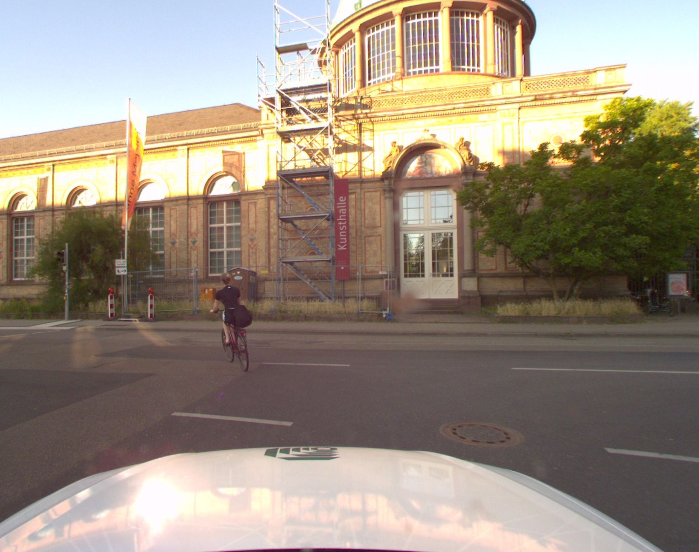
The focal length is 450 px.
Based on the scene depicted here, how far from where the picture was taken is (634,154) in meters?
16.3

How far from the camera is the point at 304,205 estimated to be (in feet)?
74.2

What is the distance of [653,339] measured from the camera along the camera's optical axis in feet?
45.6

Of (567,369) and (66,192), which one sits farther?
(66,192)

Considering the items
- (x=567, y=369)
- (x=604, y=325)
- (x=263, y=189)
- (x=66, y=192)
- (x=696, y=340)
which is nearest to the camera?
(x=567, y=369)

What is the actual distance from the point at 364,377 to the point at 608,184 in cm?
1371

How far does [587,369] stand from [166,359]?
7912 millimetres

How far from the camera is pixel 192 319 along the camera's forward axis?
18.5m

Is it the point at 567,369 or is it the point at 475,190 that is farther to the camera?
the point at 475,190

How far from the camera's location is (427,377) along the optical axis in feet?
24.2

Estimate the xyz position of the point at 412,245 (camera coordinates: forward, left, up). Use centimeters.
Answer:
(2227, -293, 145)

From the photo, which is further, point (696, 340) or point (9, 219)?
point (9, 219)

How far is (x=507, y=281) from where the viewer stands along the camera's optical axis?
21.2 meters

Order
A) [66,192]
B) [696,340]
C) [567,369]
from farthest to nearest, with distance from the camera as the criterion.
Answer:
[66,192], [696,340], [567,369]

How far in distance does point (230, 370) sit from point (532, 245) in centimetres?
1307

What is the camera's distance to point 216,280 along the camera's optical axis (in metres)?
24.1

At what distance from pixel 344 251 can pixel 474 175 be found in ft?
24.5

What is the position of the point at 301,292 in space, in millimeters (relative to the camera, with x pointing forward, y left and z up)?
(22475, 2527, -864)

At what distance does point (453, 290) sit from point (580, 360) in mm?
12709

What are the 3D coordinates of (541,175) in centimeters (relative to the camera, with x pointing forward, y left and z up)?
(1722, -686, 363)

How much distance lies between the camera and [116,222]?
2087 cm

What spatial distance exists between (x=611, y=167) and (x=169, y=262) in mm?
21346

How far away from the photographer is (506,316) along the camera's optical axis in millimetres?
17038
